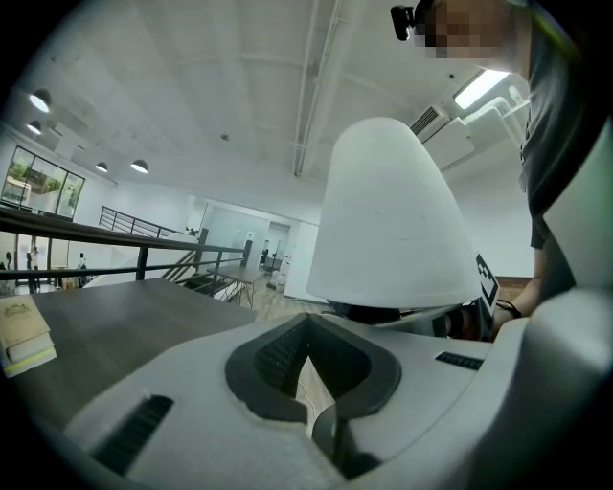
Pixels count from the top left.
What's the distance from my viewpoint to the spot at pixel [280, 165] in centimeters?
Around 397 centimetres.

What's the distance from my viewpoint to the spot at pixel [189, 309] in centimeters?
Around 62 centimetres.

What's the distance from my viewpoint to the spot at pixel [195, 316] in centimeters?
Around 59 centimetres.

What's the distance from my viewpoint to the spot at pixel [219, 182] in centimeters?
Around 364 centimetres.

What's the distance from my viewpoint to the spot at pixel [286, 311] in centimeters?
Around 324 centimetres.

What's the distance from my viewpoint to the spot at pixel [283, 137] in centimeters?
Around 287 centimetres.

Give the depth of the spot at pixel [276, 118] relative to the camera. (Unit: centimeters)
It's 234 centimetres away.

need distance the spot at pixel [219, 182] to the spot at pixel [283, 137]
(Unit: centimeters)
Straight line: 222 centimetres.

